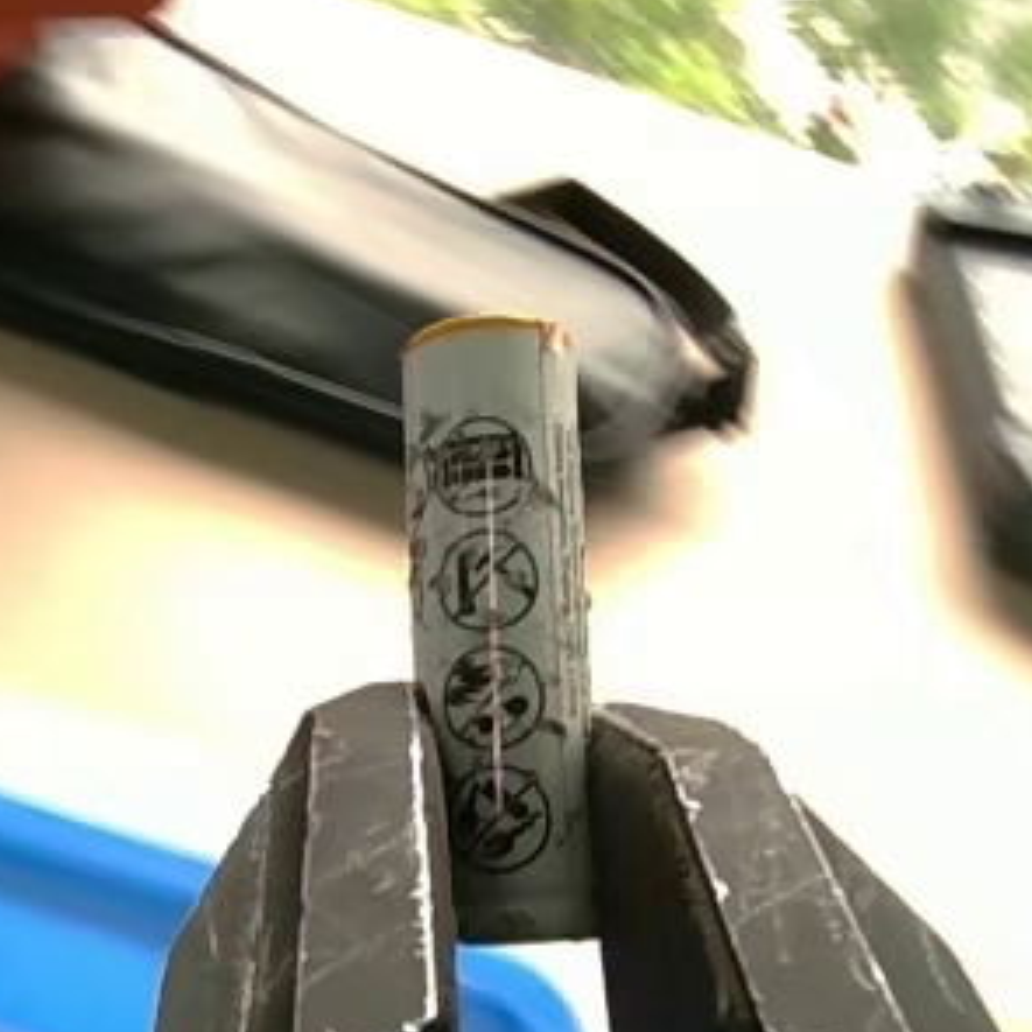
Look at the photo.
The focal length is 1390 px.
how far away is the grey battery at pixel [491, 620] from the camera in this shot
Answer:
100 mm
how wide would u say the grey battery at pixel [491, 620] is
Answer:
12 mm
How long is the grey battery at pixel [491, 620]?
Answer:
47 mm
